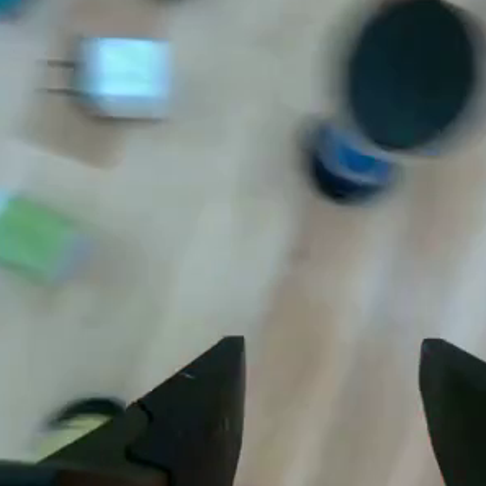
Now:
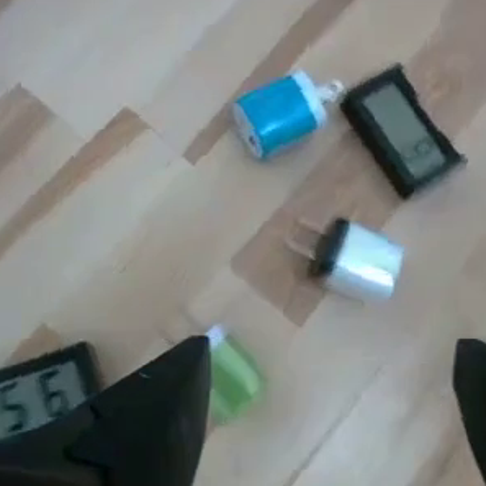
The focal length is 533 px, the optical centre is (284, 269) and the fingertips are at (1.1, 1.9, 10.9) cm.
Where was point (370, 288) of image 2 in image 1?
[147, 101]
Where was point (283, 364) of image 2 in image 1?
[104, 213]
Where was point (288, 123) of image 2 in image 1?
out of view
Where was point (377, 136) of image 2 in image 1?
out of view
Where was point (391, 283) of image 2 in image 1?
[163, 87]
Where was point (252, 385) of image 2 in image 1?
[75, 240]
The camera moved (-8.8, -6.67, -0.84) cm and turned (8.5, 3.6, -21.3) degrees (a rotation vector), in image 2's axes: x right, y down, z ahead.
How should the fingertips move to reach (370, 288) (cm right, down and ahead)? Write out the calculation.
Match in image 1: (147, 101)
Lens distortion: small
Corrected for the turn = (147, 101) rotated by (-8.5, -3.6, 21.3) degrees = (173, 138)
Shift in x = 173 − 370 = -197 px
Pixels from centre = 173 − 284 = -111 px
Depth = (focal length × move right − pixels from centre × move ahead) ÷ shift = (533 × (-8.8) − (-111) × (-0.84)) ÷ (-197) = (-4690.4 − 93.24) ÷ (-197) = -4783.64 ÷ (-197) = 24.3 cm
Right of the camera = (x − centre x) × depth ÷ focal length = (370 − 284) × 24.3 ÷ 533 = 3.9 cm
Down from the camera = (y − centre y) × depth ÷ focal length = (288 − 269) × 24.3 ÷ 533 = 0.9 cm
From the fingertips = (right, down, depth) − fingertips = (3.9, 0.9, 24.3) − (1.1, 1.9, 10.9) = (2.8, -1.0, 13.4) cm
Would closing now pinch that exact spot? no
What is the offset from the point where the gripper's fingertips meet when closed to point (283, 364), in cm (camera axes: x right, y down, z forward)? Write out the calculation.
Match in image 1: (104, 213)
Lens distortion: small
Corrected for the turn = (104, 213) rotated by (-8.5, -3.6, 21.3) degrees = (88, 222)
Shift in x = 88 − 283 = -195 px
Pixels from centre = 88 − 284 = -196 px
Depth = (focal length × move right − pixels from centre × move ahead) ÷ shift = (533 × (-8.8) − (-196) × (-0.84)) ÷ (-195) = (-4690.4 − 164.64) ÷ (-195) = -4855.04 ÷ (-195) = 24.9 cm
Right of the camera = (x − centre x) × depth ÷ focal length = (283 − 284) × 24.9 ÷ 533 = 0.0 cm
Down from the camera = (y − centre y) × depth ÷ focal length = (364 − 269) × 24.9 ÷ 533 = 4.4 cm
From the fingertips = (right, down, depth) − fingertips = (0.0, 4.4, 24.9) − (1.1, 1.9, 10.9) = (-1.1, 2.5, 14.0) cm
Would closing now pinch that exact spot? no
